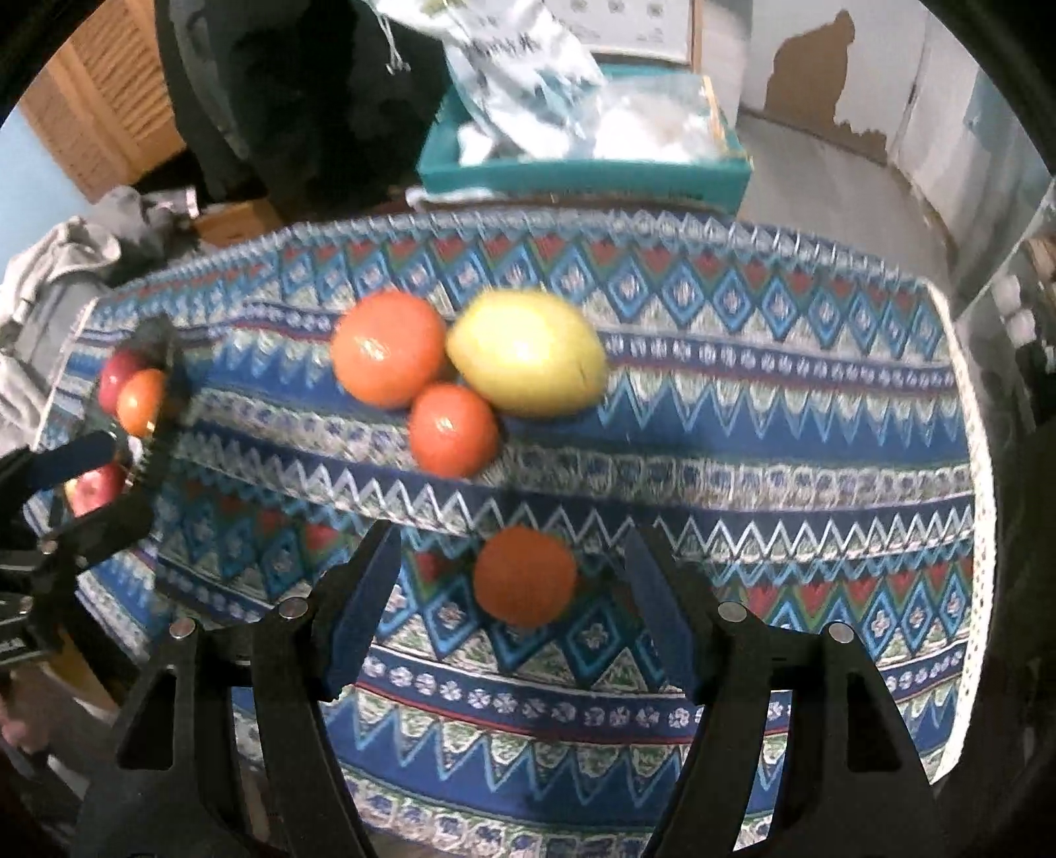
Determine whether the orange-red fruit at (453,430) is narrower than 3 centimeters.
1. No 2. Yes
1
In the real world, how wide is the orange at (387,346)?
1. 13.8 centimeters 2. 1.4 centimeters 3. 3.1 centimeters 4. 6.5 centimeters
4
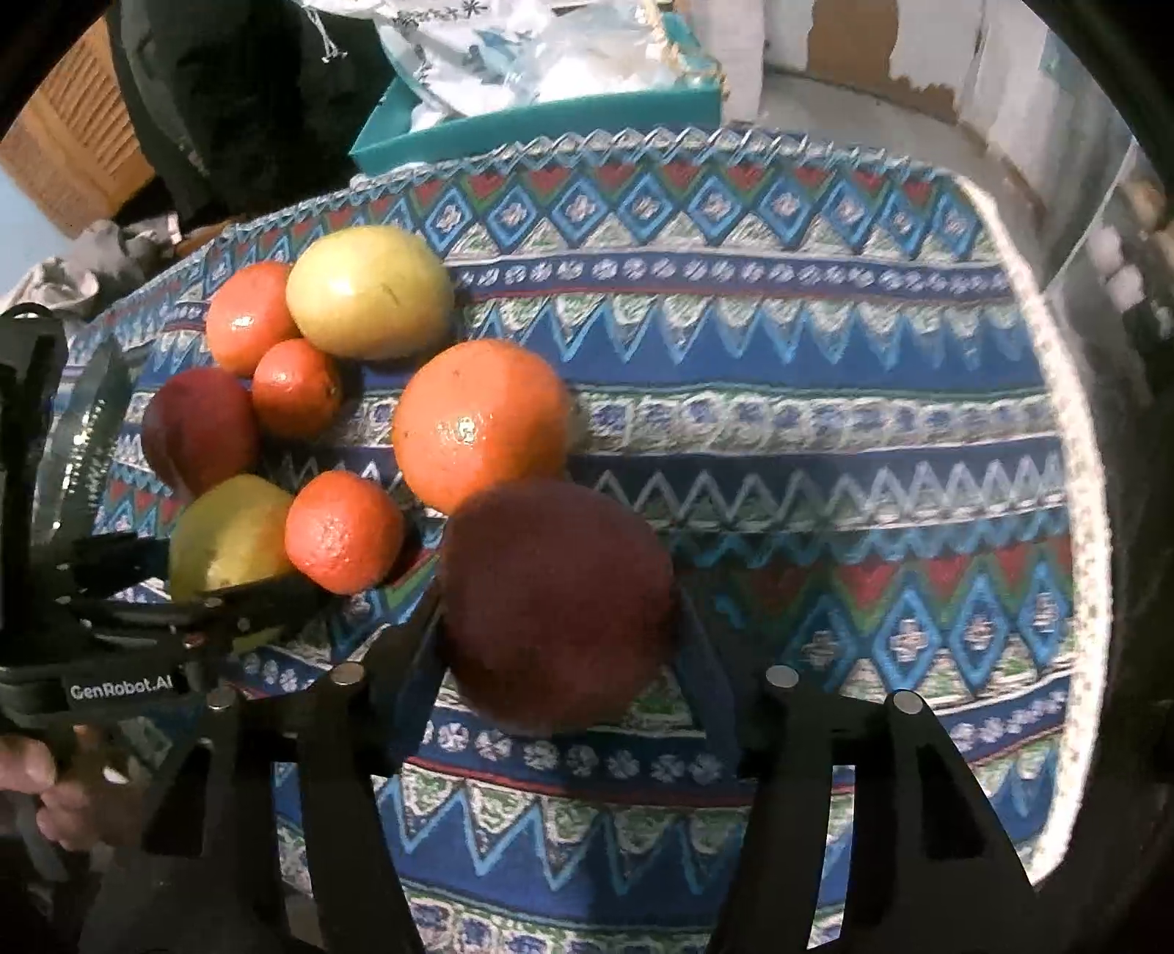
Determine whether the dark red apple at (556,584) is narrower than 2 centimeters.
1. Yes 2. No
2
